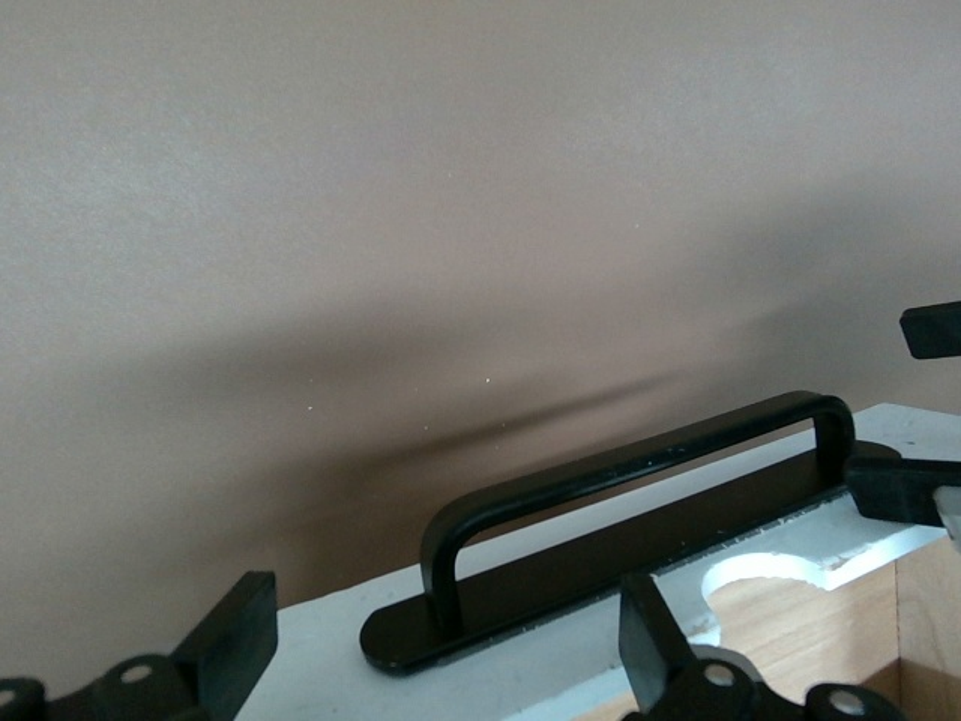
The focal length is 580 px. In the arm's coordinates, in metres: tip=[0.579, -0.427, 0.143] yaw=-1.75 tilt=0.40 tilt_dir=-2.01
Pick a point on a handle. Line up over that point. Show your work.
Handle: pixel (499, 503)
Going straight down, the gripper lands at: (430, 559)
Offset right in the image ≈ 0.024 m
Offset up in the image ≈ 0.013 m
Image right, in the arm's axes = (cos(yaw), sin(yaw)) = (cos(-1.75), sin(-1.75)) = (-0.178, -0.984)
Image up, in the arm's axes = (-sin(yaw), cos(yaw)) = (0.984, -0.178)
Move = offset right × image right + offset up × image up = 0.024 × (-0.178, -0.984) + 0.013 × (0.984, -0.178) = (0.009, -0.026) m
Goal = tip + move = (0.579, -0.427) + (0.009, -0.026) = (0.588, -0.453) m
Length of the move = √(0.009² + (-0.026)²) = 0.028 m
Lined up already (within 0.02 m)? 0.028 ≥ 0.02, so no
